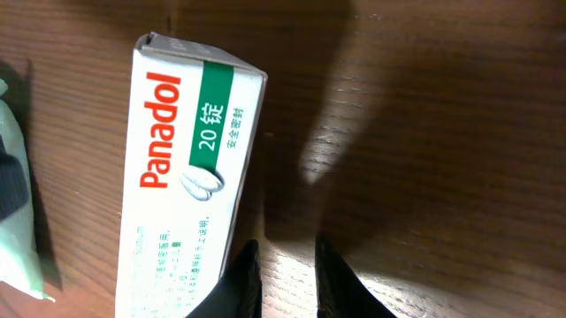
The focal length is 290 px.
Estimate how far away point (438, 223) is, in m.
0.081
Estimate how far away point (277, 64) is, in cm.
8.9
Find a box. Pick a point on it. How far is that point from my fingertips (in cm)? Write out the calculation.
Where the fingertips would meet: pixel (279, 263), depth ≈ 9.5 cm
Box: pixel (197, 87), depth ≈ 6.3 cm
Forward = object depth - fingertip depth = 6.3 - 9.5 = -3.2 cm
Right of the fingertips ≈ -1.8 cm
Down from the fingertips ≈ -5.0 cm
Distance = √(forward² + right² + down²) = √((-3.2)² + (-1.8)² + (-5.0)²) = 6.2 cm
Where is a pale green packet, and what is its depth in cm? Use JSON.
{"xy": [20, 270], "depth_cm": 15.6}
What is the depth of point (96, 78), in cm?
12.2
